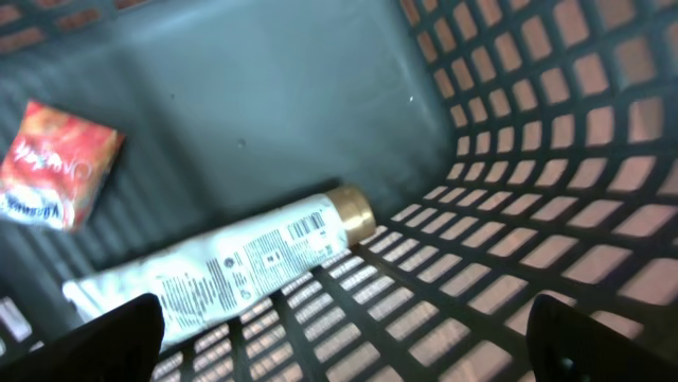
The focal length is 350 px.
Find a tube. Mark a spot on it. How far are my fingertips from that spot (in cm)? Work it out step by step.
Where the fingertips would meet: at (338, 314), depth: about 9.5 cm
Tube: at (210, 276), depth: about 23.8 cm
Ahead = object depth - fingertip depth = 23.8 - 9.5 = 14.3 cm
Right of the fingertips: about -9.0 cm
Down from the fingertips: about 2.5 cm
Straight-line distance = sqrt(ahead^2 + right^2 + down^2) = sqrt(14.3^2 + (-9.0)^2 + 2.5^2) = 17.1 cm
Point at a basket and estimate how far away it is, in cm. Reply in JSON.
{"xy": [481, 106], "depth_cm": 28.6}
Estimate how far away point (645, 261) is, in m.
0.14
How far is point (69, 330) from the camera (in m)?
0.24
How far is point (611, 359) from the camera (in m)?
0.06
